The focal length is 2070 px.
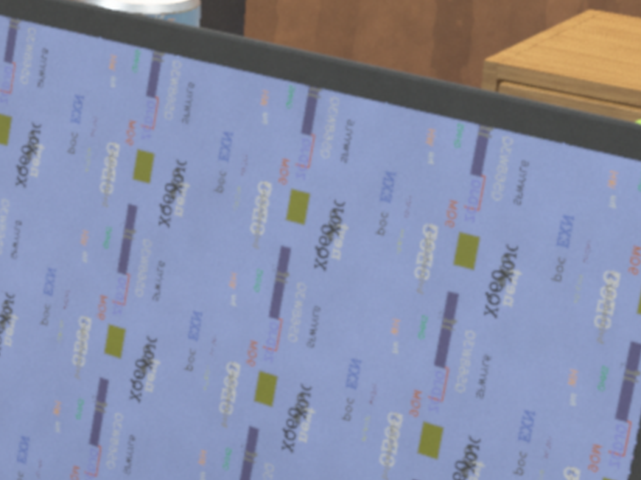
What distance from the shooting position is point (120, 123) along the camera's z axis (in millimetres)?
611

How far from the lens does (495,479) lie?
1.830 feet

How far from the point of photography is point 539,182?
1.794 ft

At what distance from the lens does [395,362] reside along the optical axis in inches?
22.47

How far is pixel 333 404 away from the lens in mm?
581

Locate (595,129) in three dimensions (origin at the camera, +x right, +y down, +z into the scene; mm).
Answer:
(71, -29, 539)

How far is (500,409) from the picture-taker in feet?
1.824

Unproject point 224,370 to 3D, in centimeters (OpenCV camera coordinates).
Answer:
(-2.8, 3.8, 59.8)

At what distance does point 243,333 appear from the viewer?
59.4 cm

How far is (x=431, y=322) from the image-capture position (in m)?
0.565

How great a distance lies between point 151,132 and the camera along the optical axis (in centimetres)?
60.6
